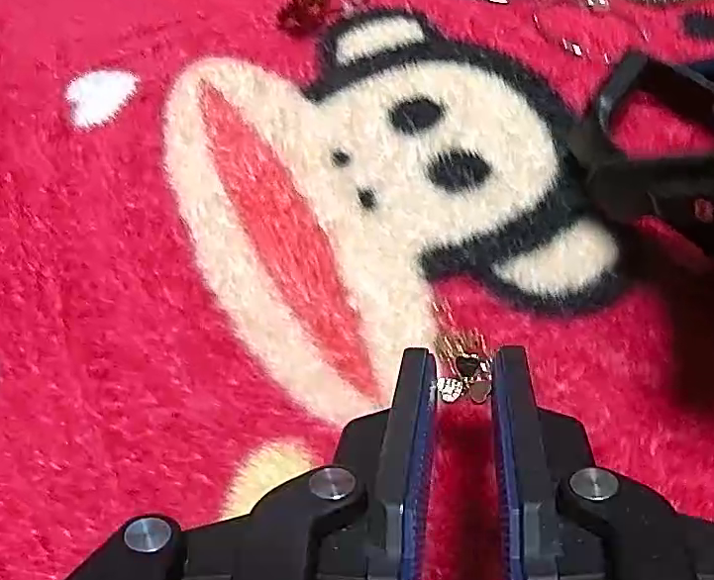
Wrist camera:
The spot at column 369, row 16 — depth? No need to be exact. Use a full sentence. The distance between the camera and the spot at column 369, row 16 comes out to 0.22 metres.
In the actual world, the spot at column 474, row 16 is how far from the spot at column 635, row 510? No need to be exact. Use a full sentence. The spot at column 635, row 510 lies at a distance from the spot at column 474, row 16 of about 0.21 metres.
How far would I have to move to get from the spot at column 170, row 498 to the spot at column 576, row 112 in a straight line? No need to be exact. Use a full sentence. The Euclidean distance from the spot at column 170, row 498 to the spot at column 576, row 112 measures 0.18 metres.
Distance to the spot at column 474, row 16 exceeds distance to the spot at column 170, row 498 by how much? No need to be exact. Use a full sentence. The front-to-back separation from the spot at column 170, row 498 back to the spot at column 474, row 16 is 0.08 metres.
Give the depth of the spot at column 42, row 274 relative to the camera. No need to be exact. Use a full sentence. Along the camera's viewing axis, the spot at column 42, row 274 is 0.17 metres out.
